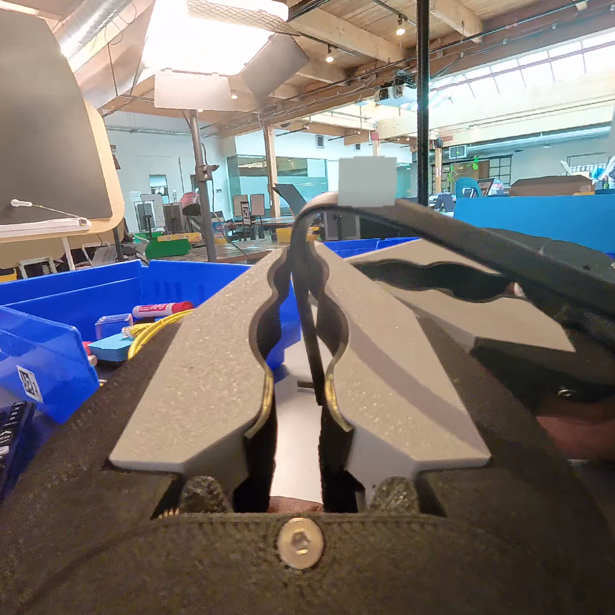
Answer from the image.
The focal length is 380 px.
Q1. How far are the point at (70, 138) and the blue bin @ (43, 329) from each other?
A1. 49.9 centimetres

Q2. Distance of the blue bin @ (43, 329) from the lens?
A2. 25.5 centimetres

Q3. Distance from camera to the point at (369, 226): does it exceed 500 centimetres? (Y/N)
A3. N

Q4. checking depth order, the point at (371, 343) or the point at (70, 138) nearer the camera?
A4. the point at (371, 343)

